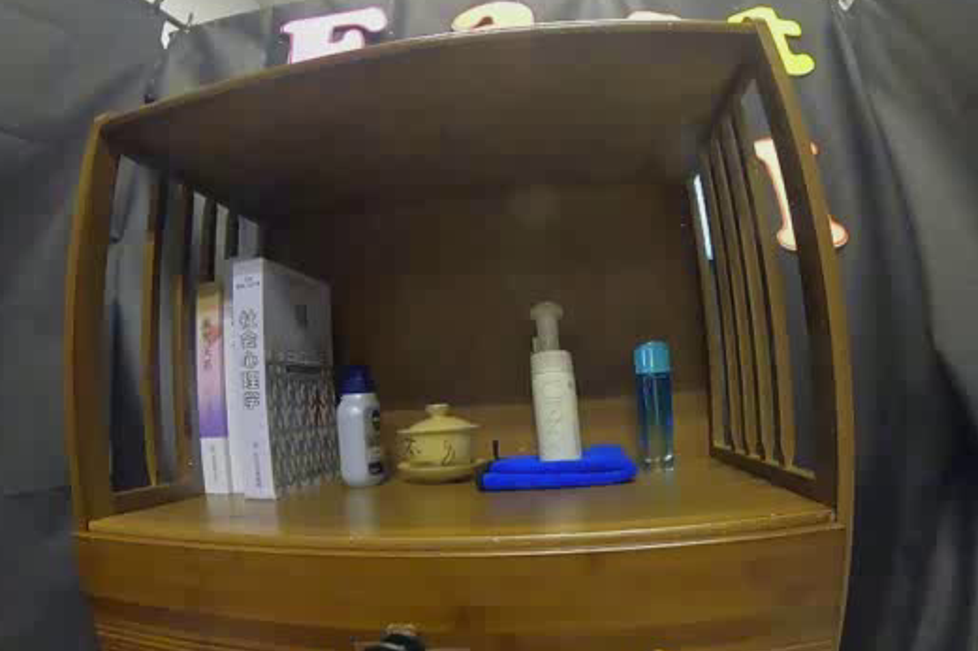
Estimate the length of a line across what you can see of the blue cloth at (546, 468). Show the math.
True size: about 13.6 cm
Edge pixels: (479, 474), (633, 462)
Size in the image = sqrt((633 - 479)^2 + (474 - 462)^2) = 154 px
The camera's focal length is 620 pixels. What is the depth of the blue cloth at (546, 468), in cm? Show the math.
Depth = focal length * true size / size in the image = 620 * 13.6 / 154 = 54.8 cm
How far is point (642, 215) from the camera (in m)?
0.680
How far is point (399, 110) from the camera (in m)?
0.467
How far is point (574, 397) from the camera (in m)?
0.624
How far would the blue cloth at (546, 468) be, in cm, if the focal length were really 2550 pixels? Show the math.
Depth = focal length * true size / size in the image = 2550 * 13.6 / 154 = 225.2 cm
